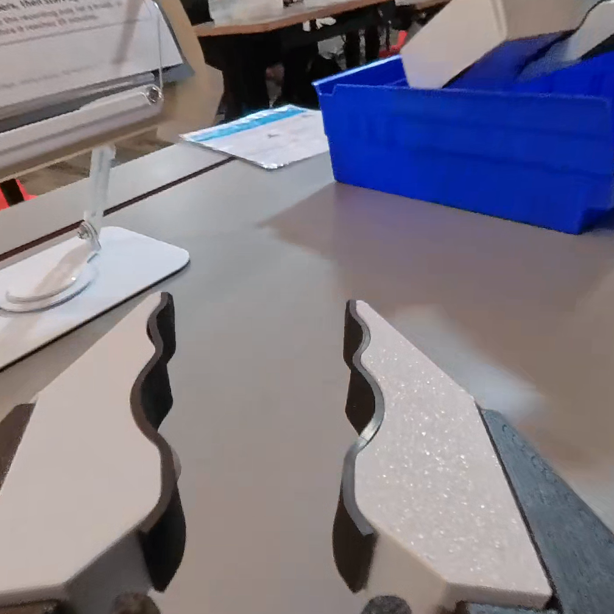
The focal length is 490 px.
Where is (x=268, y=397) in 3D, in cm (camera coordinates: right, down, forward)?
(-2.3, 5.5, 28.3)

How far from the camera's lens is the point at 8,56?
30.0 centimetres

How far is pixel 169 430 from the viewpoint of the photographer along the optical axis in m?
0.267

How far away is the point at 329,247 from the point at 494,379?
20.1cm

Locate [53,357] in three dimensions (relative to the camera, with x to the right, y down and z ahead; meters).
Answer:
(-0.183, 0.039, 0.338)

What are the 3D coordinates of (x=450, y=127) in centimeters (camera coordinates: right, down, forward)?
(11.7, -14.6, 43.6)

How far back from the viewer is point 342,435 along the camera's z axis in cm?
25.4

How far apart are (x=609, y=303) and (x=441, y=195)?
19.5 cm

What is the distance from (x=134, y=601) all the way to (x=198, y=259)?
16.06 inches

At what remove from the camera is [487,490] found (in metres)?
0.076

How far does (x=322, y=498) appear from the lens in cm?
22.1

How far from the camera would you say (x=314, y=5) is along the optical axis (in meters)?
2.663

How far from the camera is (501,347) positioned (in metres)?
0.302

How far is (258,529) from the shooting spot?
21.0 centimetres

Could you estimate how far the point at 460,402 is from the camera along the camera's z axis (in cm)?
9.5
